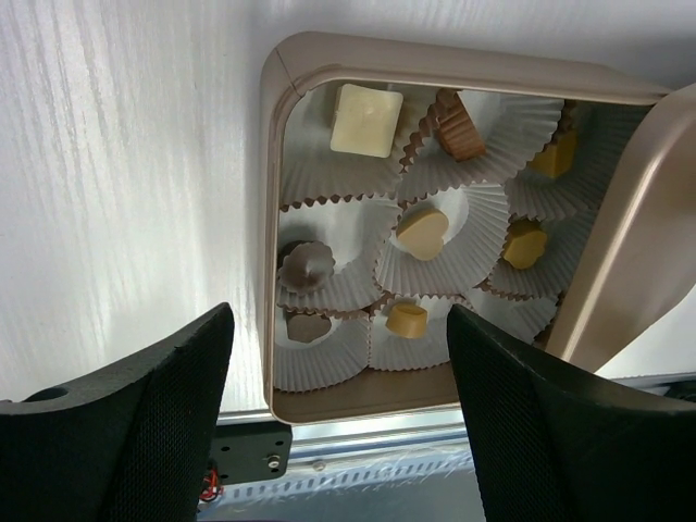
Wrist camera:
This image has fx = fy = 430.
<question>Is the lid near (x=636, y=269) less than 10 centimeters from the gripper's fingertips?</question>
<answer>Nope.</answer>
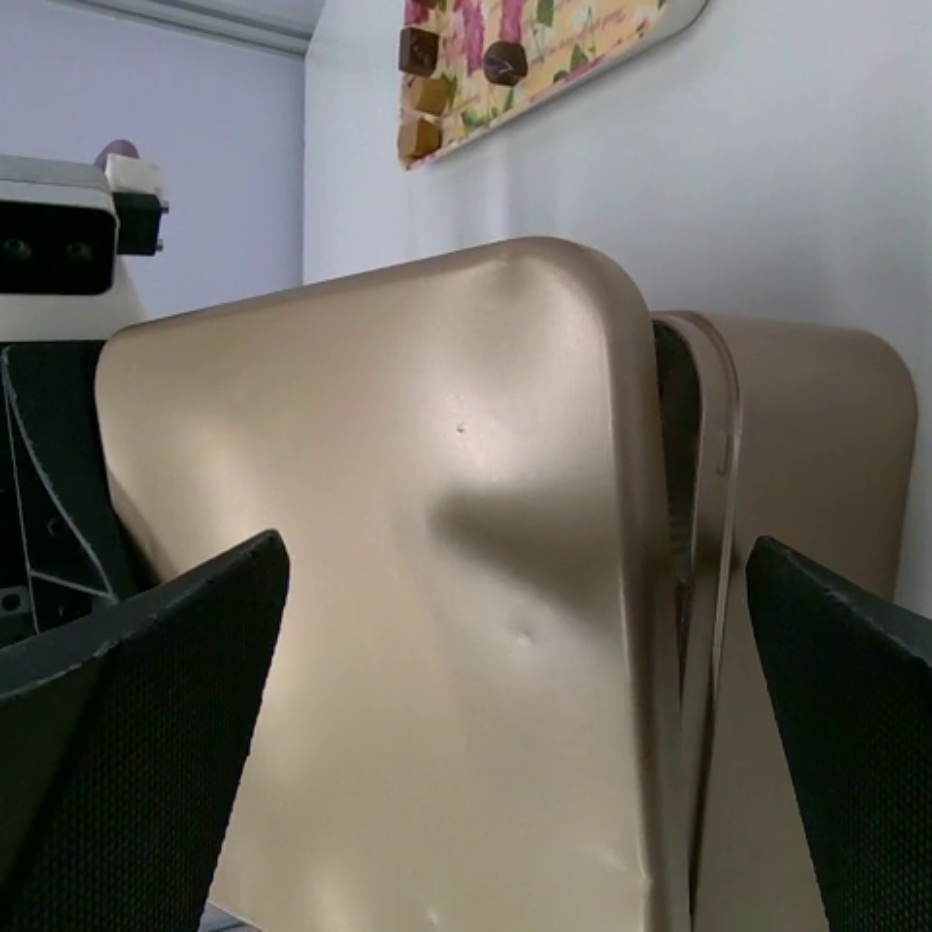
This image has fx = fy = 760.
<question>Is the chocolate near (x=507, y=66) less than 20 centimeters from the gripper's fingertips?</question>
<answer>Nope.</answer>
